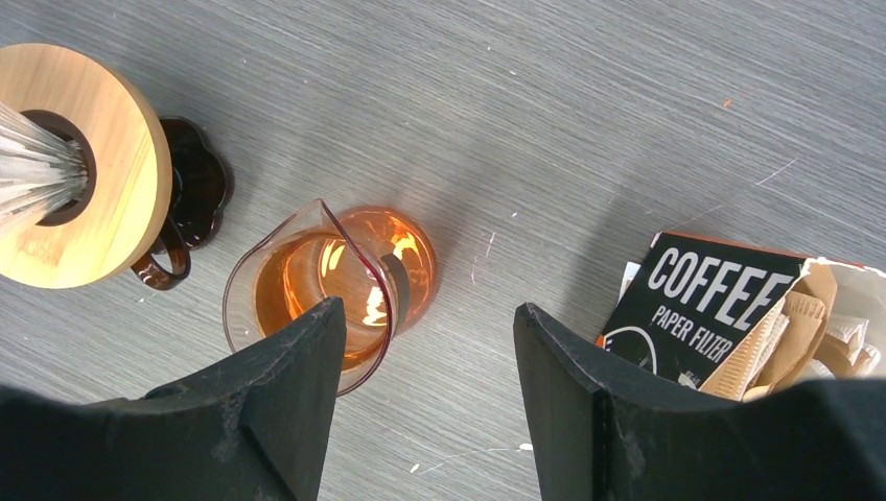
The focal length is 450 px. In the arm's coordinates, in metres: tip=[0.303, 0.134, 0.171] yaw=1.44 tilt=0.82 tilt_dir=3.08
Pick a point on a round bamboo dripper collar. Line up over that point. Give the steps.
Round bamboo dripper collar: at (60, 256)
Going straight down, the gripper lands at: (450, 268)
Gap right in the image: about -0.193 m
Gap up in the image: about 0.015 m
Image right, in the arm's axes = (cos(yaw), sin(yaw)) = (cos(1.44), sin(1.44)) = (0.130, 0.991)
Image up, in the arm's axes = (-sin(yaw), cos(yaw)) = (-0.991, 0.130)
Move = gap right * image right + gap up * image up = -0.193 * (0.130, 0.991) + 0.015 * (-0.991, 0.130) = (-0.040, -0.189) m
Goal = tip + move = (0.303, 0.134) + (-0.040, -0.189) = (0.263, -0.055) m
Length of the move = sqrt((-0.040)^2 + (-0.189)^2) = 0.193 m
Lined up before moving (within 0.02 m)? 0.193 >= 0.02, so no
